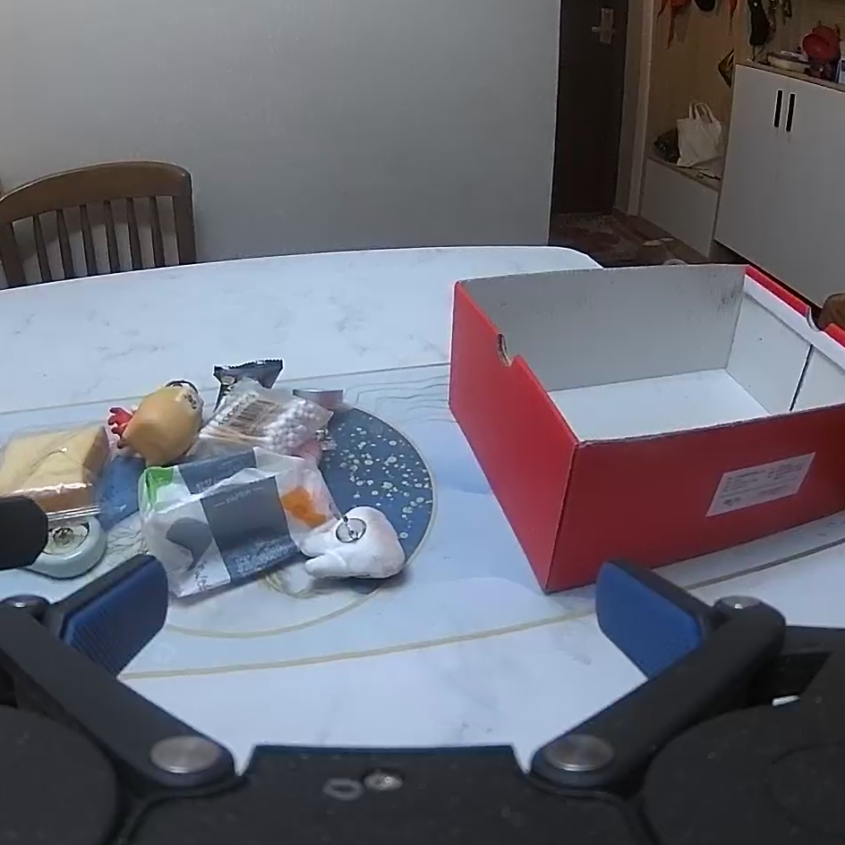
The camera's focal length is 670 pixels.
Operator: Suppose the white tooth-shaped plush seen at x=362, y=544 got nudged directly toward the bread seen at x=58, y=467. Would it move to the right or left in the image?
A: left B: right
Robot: A
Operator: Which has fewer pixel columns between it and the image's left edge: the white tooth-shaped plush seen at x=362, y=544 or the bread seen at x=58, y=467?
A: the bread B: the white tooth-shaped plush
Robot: A
